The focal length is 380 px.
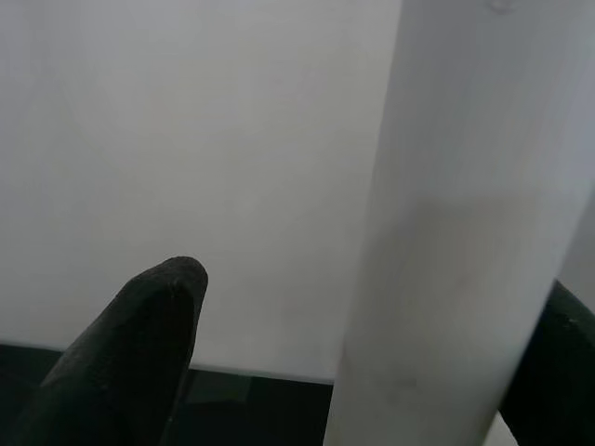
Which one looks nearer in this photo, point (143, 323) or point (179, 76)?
point (143, 323)

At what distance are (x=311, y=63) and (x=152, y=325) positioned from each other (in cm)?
22.2

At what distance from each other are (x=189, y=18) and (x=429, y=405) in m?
0.255

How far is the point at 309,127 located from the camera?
0.273 metres

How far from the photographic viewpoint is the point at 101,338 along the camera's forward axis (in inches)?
2.54

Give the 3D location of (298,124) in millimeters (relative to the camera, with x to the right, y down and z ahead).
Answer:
(-3, -71, 272)

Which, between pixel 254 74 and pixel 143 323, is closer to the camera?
pixel 143 323

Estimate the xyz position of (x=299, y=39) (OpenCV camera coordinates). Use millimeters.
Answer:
(-2, -119, 246)

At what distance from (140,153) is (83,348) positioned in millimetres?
255

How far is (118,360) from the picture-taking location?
0.205 feet

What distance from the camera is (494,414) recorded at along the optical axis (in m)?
0.070

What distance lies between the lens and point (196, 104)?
0.270 metres

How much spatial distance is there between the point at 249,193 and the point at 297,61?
0.338 ft

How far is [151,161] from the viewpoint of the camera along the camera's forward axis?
0.963 ft

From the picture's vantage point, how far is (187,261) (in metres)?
0.094

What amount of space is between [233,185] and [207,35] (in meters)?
0.106

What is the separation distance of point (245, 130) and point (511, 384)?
241 mm

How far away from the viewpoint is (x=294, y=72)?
256 mm

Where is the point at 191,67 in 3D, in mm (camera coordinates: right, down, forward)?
(-75, -105, 257)

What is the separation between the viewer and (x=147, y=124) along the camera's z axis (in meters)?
0.280

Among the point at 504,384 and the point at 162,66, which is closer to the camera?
the point at 504,384
